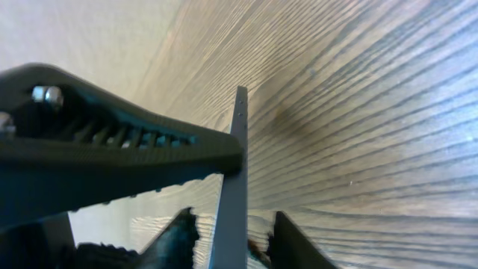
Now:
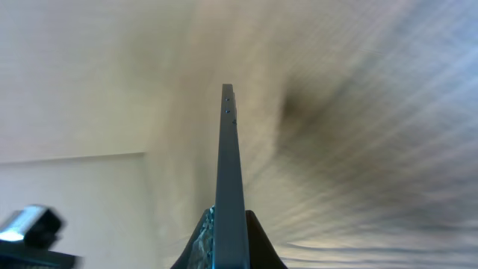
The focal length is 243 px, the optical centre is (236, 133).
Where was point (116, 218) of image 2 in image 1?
hidden
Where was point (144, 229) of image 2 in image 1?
hidden
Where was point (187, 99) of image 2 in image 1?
[192, 39]
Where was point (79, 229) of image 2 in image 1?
hidden
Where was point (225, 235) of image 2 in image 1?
on the gripper
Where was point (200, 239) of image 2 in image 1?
on the gripper
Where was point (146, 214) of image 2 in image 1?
hidden
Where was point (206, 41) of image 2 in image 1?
out of view
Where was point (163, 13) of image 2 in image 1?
out of view
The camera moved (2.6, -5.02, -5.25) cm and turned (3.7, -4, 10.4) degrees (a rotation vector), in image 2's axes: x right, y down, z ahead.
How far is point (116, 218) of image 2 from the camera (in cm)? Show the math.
Match in image 1: hidden, so can't triangulate
Depth ≈ 82.2 cm
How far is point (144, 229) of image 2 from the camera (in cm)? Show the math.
Match in image 1: hidden, so can't triangulate
Depth ≈ 84.8 cm
